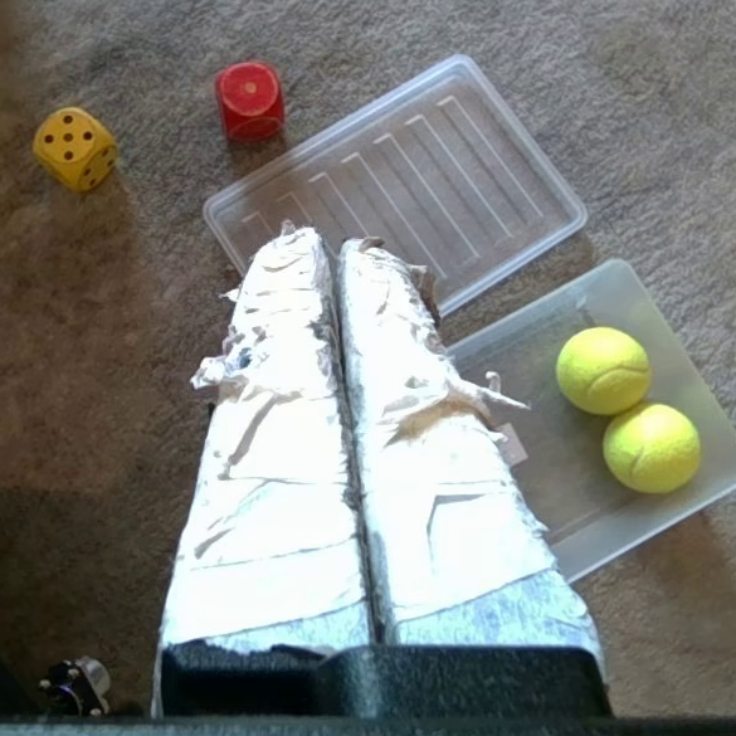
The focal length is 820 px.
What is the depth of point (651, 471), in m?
0.575
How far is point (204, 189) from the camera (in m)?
0.685
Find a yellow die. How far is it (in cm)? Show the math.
Position in the image: (76, 150)
Edge pixels: (46, 119), (105, 177)
Apparent size = √((105 - 46)² + (177 - 119)²) = 83 px
Physical size ≈ 6.4 cm
Depth = focal length × physical size / apparent size = 820 × 6.4 / 83 = 63.2 cm
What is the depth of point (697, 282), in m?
0.667
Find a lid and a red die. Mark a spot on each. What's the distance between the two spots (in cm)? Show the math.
Lid: at (428, 175), depth ≈ 68.1 cm
Red die: at (249, 83), depth ≈ 65.4 cm
Difference across the image ≈ 16.4 cm
Depth difference = 68.1 - 65.4 = 2.7 cm
Straight-line distance = √(difference across the image² + depth difference²) = √(16.4² + 2.7²) = 16.6 cm
